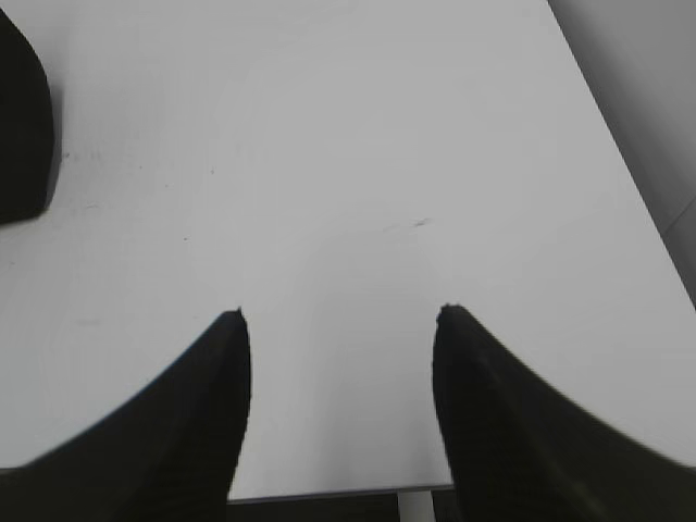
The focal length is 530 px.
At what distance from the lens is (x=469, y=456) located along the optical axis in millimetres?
97

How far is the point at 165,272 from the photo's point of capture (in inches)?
14.43

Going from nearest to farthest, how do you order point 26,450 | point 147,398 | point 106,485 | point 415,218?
point 106,485 → point 147,398 → point 26,450 → point 415,218

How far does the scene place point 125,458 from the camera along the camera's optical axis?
0.067 m

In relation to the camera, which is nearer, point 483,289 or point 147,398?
point 147,398

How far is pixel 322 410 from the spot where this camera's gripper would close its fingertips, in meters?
0.212

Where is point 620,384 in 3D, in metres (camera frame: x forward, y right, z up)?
(0.321, 0.161, -0.085)

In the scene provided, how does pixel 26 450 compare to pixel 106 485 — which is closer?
pixel 106 485

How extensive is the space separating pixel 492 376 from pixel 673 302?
1.053ft

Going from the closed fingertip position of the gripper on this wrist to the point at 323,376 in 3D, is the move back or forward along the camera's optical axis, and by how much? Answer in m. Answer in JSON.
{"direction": "forward", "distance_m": 0.208}

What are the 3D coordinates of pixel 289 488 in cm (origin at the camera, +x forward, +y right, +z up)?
(29.6, -3.3, -13.7)

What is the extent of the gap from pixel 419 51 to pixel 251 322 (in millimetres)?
297

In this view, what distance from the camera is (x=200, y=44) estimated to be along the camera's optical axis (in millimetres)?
489

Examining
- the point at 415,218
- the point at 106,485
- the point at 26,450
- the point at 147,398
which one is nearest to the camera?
the point at 106,485

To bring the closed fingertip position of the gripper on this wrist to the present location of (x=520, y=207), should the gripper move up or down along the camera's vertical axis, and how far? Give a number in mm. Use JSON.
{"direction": "up", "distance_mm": 51}

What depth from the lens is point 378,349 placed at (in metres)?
0.337

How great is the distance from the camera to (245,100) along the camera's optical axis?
453 mm

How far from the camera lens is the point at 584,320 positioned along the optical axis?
34.3 centimetres

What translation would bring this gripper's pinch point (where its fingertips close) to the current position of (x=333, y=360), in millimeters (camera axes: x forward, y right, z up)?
(212, -10, -49)

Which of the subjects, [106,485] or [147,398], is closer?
[106,485]

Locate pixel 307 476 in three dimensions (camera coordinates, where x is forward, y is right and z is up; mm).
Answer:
(300, -24, -132)

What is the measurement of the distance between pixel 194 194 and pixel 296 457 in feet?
0.672

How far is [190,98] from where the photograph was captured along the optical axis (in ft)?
1.486

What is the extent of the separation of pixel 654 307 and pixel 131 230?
35.9 centimetres

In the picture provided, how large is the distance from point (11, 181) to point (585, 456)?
408 millimetres

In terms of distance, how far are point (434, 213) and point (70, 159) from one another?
0.928 feet

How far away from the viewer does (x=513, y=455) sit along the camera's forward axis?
0.075 meters
